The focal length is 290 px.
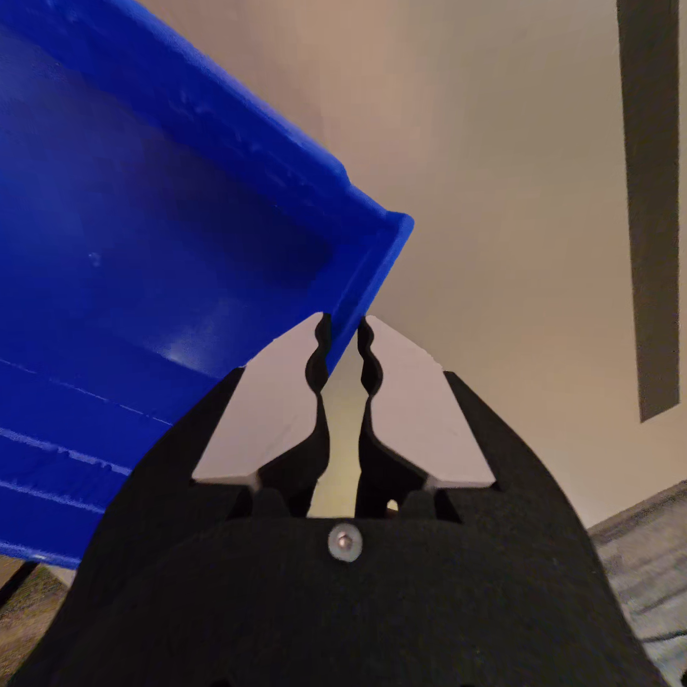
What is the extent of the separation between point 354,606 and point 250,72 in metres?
0.249

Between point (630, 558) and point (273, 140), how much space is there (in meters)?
2.600

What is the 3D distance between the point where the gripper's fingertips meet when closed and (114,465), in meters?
0.178

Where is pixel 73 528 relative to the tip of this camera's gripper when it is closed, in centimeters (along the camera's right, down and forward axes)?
(-14.7, 11.1, 1.3)

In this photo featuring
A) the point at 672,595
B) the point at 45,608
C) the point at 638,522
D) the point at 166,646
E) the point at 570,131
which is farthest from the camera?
the point at 672,595

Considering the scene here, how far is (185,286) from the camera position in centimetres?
19.9

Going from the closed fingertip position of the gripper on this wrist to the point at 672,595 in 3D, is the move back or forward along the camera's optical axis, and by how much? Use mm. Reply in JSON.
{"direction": "forward", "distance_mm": 1667}

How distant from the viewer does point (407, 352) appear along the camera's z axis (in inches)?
4.00

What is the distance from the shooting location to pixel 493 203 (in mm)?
219

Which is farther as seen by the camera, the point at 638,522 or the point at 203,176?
the point at 638,522

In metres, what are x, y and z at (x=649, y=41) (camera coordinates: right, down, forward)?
(0.216, -0.213, 0.204)

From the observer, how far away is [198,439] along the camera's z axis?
0.070m

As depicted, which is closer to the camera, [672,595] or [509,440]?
[509,440]

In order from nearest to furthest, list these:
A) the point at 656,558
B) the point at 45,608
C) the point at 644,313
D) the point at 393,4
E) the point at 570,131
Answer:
the point at 393,4 < the point at 570,131 < the point at 644,313 < the point at 45,608 < the point at 656,558

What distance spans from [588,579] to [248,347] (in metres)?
0.207

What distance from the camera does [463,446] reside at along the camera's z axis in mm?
70

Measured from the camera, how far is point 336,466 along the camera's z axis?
264 millimetres

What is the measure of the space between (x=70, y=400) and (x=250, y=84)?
23.7 centimetres

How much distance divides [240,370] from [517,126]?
255mm

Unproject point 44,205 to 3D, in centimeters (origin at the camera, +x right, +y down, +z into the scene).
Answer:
(-18.0, -8.3, 17.4)

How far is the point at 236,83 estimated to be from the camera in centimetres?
10.6

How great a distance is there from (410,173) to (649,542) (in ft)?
8.290

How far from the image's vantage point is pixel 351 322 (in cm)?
13.7

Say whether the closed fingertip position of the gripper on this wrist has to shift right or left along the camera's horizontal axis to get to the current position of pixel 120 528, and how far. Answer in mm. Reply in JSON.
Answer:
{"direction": "left", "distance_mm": 42}

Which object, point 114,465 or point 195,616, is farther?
point 114,465

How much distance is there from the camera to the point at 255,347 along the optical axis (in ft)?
0.717

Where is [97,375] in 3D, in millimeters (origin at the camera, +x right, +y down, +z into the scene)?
(-175, 22, 205)
